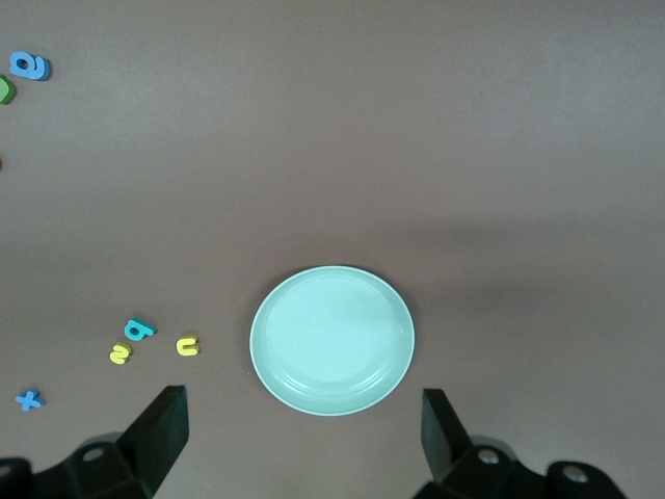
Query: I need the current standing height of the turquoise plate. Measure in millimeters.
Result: 20 mm
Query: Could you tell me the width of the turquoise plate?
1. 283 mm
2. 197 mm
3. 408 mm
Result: 2. 197 mm
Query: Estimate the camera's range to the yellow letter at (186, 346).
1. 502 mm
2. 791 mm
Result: 1. 502 mm
